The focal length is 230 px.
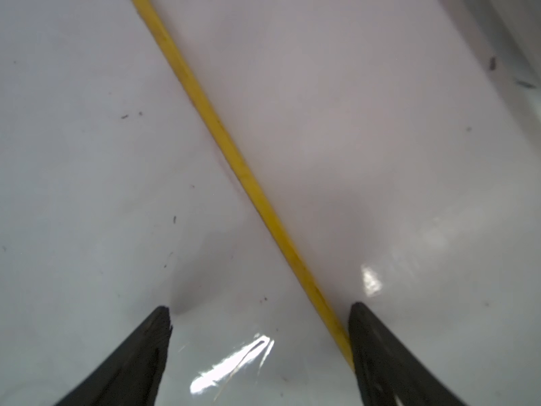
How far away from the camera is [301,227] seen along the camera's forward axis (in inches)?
3.95

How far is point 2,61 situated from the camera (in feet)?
0.303

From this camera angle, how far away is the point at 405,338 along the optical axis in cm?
10.6

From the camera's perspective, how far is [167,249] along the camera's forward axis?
10.2 centimetres

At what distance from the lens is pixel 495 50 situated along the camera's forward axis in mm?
89

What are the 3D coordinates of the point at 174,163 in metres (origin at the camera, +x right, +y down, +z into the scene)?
(-0.042, -0.016, 0.096)

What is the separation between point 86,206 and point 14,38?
7.6 cm

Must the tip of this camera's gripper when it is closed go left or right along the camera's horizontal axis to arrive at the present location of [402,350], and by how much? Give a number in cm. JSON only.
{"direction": "right", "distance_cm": 4.6}

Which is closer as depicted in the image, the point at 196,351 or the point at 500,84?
the point at 500,84

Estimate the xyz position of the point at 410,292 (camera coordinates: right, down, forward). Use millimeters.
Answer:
(60, 36, 102)

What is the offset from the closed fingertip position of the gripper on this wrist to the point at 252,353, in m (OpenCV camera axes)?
(-0.004, 0.019, 0.014)

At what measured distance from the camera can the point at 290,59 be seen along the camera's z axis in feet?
0.293

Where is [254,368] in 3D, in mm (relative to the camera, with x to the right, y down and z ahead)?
(-8, 74, 111)

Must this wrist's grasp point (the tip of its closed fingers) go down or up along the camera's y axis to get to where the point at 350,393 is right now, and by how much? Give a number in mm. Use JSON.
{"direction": "down", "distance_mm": 34}

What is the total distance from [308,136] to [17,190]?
13.6 centimetres

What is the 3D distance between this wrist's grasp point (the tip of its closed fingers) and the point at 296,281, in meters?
0.024

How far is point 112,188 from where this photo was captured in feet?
0.320

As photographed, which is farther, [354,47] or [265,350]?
[265,350]

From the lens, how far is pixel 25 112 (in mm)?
94

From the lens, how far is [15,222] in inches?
3.97

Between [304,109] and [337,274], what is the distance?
2.65 inches

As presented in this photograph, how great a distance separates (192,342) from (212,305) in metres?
0.021

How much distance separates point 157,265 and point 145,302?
0.063 ft

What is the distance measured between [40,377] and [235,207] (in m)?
0.132
